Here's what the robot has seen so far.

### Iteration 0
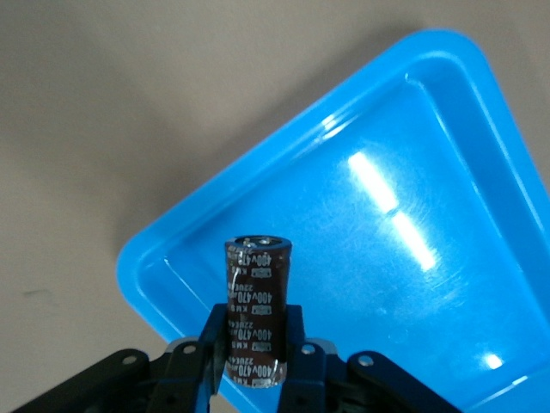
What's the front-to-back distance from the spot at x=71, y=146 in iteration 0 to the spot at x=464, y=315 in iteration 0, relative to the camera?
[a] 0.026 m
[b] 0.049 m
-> [b] 0.049 m
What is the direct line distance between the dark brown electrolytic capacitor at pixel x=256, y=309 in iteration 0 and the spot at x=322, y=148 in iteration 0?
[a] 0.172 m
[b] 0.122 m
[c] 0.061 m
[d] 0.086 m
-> [b] 0.122 m

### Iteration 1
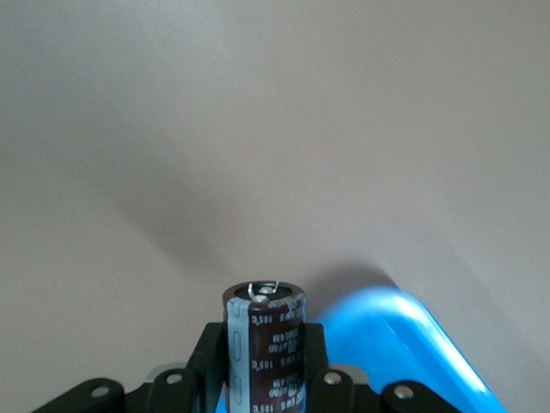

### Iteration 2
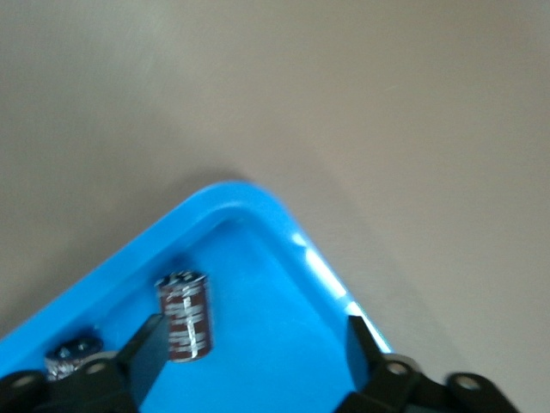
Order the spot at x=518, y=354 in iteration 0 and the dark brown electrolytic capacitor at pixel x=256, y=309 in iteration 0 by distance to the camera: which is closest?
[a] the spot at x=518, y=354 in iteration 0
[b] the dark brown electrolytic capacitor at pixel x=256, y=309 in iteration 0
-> [b] the dark brown electrolytic capacitor at pixel x=256, y=309 in iteration 0

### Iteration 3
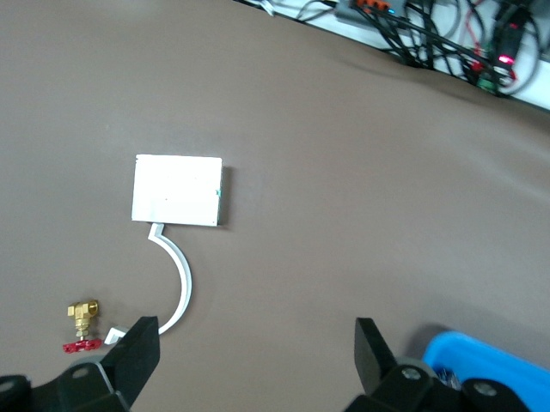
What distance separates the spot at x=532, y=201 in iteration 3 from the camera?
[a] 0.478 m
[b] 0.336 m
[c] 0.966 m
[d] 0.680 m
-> [a] 0.478 m
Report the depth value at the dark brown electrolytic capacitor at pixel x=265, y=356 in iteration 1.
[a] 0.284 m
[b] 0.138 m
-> [b] 0.138 m
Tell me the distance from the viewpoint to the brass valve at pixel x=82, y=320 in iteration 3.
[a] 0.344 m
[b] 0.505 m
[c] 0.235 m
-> [b] 0.505 m
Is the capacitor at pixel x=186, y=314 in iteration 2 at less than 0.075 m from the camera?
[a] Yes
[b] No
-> [b] No
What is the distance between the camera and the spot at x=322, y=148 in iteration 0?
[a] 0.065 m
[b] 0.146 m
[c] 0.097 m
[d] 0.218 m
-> [d] 0.218 m
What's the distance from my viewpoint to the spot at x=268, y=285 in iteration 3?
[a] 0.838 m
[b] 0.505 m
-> [b] 0.505 m
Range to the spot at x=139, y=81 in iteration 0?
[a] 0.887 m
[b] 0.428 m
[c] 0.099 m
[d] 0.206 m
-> [d] 0.206 m
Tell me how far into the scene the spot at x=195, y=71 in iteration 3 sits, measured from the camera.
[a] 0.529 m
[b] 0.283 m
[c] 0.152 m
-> [a] 0.529 m
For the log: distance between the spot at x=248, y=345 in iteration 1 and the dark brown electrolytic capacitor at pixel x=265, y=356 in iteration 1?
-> 0.007 m.
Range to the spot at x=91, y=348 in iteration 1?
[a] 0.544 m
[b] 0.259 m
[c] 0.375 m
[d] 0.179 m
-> [b] 0.259 m
